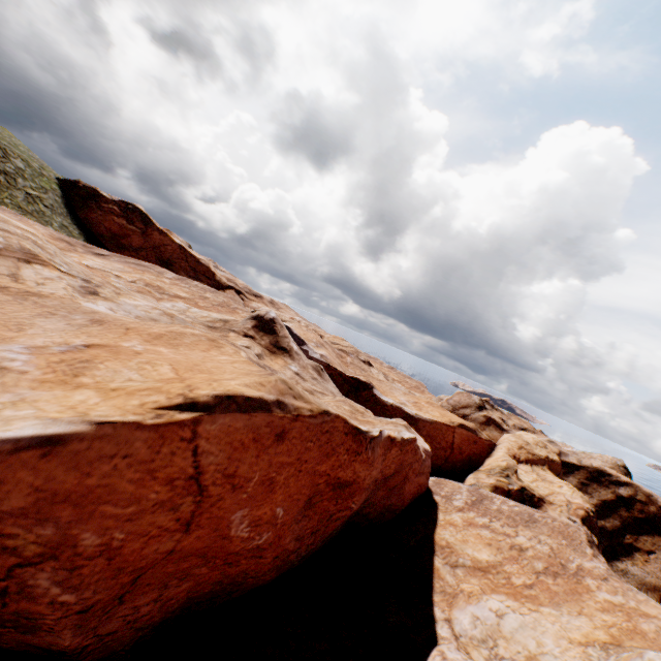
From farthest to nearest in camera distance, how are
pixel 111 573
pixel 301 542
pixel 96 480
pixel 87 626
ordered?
pixel 301 542, pixel 87 626, pixel 111 573, pixel 96 480

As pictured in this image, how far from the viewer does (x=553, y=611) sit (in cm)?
1446

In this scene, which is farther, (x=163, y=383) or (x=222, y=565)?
(x=222, y=565)

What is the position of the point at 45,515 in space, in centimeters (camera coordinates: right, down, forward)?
(-495, 322, 575)

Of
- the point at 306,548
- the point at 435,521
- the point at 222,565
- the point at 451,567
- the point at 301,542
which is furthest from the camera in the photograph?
the point at 435,521

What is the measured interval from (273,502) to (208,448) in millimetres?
3320

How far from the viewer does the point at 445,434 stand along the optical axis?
33250 millimetres

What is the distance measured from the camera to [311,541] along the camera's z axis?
13.9 meters

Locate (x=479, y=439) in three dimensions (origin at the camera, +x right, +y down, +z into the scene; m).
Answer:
(15.75, 11.50, 34.88)

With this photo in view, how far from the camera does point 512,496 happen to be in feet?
90.8

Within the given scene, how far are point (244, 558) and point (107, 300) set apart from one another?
12.5 m

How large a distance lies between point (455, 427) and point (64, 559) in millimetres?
33123

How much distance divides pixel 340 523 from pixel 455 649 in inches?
243

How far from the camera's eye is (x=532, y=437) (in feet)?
126

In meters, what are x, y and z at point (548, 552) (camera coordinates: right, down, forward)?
(11.54, 11.70, 17.45)

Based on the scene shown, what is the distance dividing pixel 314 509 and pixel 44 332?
1079cm

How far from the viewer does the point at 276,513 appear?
32.7 feet

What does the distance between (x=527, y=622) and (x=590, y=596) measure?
3.69 m

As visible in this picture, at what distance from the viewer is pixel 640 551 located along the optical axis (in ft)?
109

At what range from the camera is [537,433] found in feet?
203

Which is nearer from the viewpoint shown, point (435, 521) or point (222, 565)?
point (222, 565)

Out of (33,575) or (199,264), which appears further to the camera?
(199,264)

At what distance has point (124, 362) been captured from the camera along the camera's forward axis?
8938mm
